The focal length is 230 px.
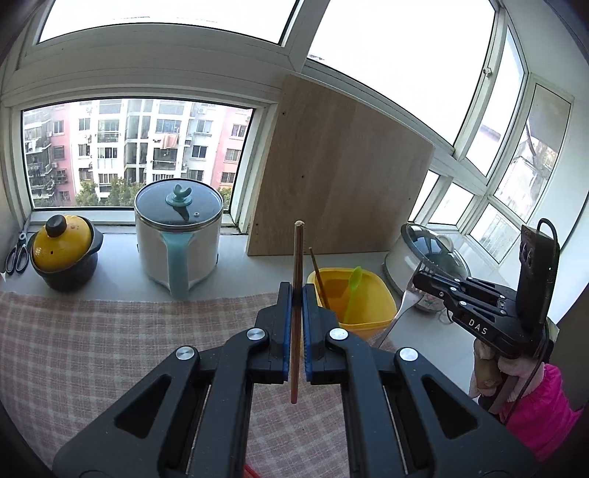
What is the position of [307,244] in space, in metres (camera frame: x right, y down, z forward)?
(0.032, 0.032, 0.592)

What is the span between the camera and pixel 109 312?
27.8cm

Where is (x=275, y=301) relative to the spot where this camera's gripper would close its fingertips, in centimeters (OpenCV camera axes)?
(-4.0, 10.6, 31.2)

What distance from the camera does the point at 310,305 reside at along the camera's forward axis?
0.324 ft

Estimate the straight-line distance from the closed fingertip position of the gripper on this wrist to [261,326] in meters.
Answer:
0.046

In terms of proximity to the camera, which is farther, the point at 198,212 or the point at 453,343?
the point at 453,343

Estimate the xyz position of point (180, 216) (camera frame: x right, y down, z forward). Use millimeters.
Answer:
(-183, -25, 328)

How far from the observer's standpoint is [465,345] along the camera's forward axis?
19.04 inches

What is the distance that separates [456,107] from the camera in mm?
691

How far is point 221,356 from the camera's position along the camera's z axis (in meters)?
0.065

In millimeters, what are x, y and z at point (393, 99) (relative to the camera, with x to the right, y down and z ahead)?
(311, -423, 581)

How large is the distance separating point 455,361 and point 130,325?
2.465 ft

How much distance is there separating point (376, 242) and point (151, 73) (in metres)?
0.761

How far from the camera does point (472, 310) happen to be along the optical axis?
5.54 inches

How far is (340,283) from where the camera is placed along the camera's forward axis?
387 millimetres

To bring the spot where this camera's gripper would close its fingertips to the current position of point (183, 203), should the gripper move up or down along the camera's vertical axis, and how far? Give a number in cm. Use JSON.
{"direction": "up", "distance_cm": 8.4}

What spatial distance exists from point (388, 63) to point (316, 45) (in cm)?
24.5

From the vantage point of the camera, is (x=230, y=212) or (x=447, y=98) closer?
(x=230, y=212)

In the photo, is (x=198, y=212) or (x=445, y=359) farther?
(x=445, y=359)

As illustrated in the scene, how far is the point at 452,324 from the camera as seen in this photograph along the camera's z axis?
0.547 m

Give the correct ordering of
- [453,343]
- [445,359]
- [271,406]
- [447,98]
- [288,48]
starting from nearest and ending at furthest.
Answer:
[271,406]
[288,48]
[445,359]
[453,343]
[447,98]

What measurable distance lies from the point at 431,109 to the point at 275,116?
26.06 inches

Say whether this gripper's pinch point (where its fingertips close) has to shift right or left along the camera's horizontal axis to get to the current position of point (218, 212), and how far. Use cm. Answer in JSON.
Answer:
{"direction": "left", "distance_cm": 13.0}

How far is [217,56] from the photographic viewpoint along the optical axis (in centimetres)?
30.0

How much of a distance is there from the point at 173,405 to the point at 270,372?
35 mm

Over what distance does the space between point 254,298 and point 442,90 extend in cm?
96.0

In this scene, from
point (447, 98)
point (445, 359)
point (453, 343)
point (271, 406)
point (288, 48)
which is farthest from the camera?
point (447, 98)
